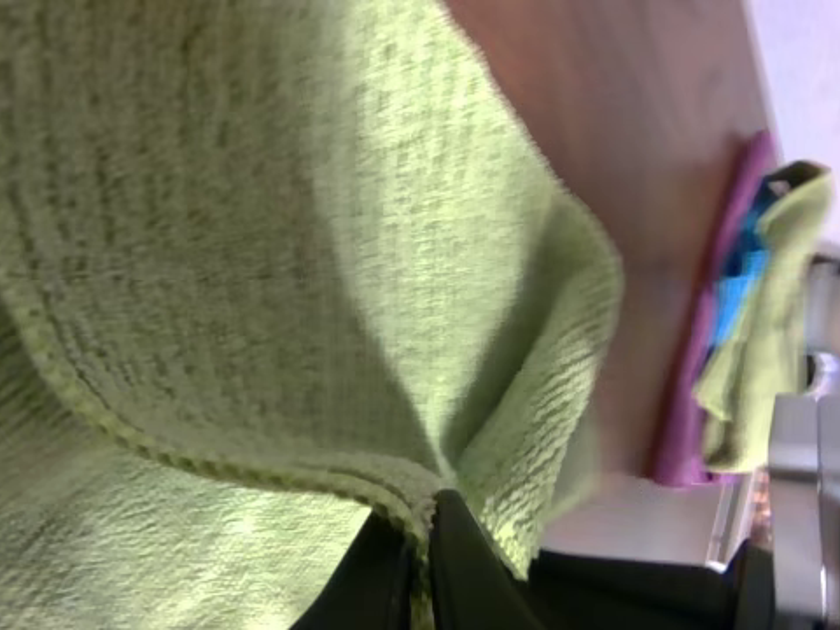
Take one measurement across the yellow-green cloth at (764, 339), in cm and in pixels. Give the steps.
True span ≈ 25.9 cm
Endpoints: (720, 471), (823, 168)
Span in the image = √((823 − 720)² + (471 − 168)²) = 320 px
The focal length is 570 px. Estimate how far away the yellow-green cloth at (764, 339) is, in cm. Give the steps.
Depth = focal length × true span ÷ span in the image = 570 × 25.9 ÷ 320 = 46.1 cm
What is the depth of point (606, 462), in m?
0.336
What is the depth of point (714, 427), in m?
0.471
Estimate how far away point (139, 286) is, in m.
0.095
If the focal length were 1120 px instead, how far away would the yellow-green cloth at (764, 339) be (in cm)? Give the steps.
Depth = focal length × true span ÷ span in the image = 1120 × 25.9 ÷ 320 = 90.7 cm
